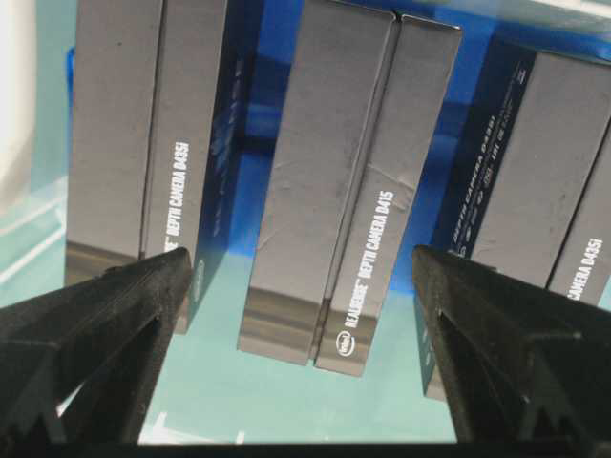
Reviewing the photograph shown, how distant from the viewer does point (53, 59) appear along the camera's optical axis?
26.8 cm

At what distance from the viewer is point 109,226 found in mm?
244

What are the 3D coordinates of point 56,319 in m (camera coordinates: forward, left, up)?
(0.096, 0.038, -0.013)

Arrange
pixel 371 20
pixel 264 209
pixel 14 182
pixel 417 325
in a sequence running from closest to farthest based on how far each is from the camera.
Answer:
pixel 371 20 < pixel 264 209 < pixel 14 182 < pixel 417 325

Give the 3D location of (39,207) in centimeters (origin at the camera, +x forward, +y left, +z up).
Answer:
(29.4, 12.4, 1.4)

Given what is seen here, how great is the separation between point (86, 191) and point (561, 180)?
0.176m

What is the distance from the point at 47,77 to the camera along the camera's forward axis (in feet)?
0.877

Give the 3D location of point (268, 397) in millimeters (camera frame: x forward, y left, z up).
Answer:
(326, 17, -84)

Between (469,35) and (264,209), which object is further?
(469,35)

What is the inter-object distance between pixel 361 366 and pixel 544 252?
8.7 centimetres

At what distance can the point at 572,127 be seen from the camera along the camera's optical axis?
211 mm

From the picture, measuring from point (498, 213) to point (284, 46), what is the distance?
0.447 feet

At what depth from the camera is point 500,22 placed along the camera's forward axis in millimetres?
279

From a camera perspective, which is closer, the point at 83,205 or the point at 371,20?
the point at 371,20

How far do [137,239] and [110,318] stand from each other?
0.472 feet

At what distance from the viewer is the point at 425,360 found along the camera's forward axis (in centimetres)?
27.5

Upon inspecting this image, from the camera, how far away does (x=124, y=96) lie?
0.226 m

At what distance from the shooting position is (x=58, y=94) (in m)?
0.277

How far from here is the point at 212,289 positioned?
13.66 inches

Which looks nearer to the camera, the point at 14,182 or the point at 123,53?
the point at 123,53

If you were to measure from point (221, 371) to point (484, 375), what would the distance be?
0.725 ft

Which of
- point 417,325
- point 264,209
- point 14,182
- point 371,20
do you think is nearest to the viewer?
point 371,20

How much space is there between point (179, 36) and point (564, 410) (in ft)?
0.599
